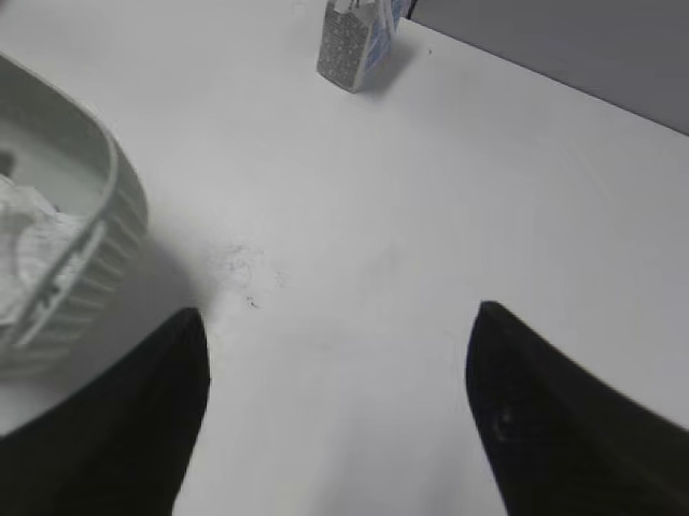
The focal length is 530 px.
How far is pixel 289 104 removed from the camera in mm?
433

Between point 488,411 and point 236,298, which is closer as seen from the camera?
point 488,411

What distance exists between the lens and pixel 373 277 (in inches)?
15.49

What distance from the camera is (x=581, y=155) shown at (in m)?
0.45

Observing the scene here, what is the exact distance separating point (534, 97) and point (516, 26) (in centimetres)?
6.2

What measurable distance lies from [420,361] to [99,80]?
0.33 meters

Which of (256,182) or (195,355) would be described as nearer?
(195,355)

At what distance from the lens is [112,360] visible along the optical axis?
0.35 metres

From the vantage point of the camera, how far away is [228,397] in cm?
35.5

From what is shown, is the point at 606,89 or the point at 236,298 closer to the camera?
the point at 236,298

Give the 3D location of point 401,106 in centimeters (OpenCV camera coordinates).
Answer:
(4.5, -11.1, 44.4)

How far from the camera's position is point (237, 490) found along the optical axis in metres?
0.34

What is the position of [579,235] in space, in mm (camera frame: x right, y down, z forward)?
(186, -2, 424)

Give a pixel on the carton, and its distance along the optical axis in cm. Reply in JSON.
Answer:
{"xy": [355, 44], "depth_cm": 39.3}

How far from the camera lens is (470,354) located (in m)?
0.12

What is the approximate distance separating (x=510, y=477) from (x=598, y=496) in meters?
0.04

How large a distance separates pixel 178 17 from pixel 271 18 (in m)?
0.08

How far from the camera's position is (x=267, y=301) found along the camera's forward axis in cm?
37.9
